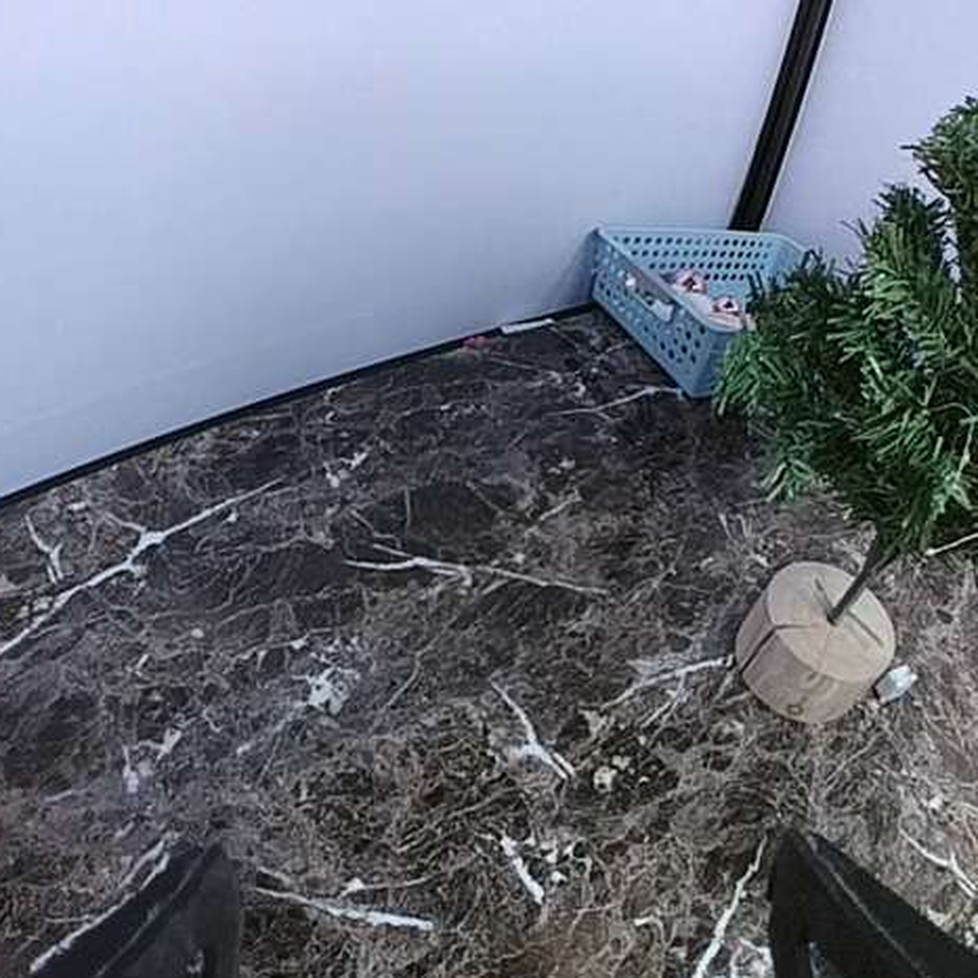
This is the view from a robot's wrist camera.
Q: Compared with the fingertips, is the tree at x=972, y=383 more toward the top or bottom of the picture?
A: The tree at x=972, y=383 is closer to the top edge than the fingertips.
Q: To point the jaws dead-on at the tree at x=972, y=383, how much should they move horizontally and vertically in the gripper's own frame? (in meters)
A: You'd move 0.174 meters to the right and 0.039 meters up.
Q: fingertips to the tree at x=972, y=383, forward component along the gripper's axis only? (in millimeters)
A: Around 160 millimeters to go.
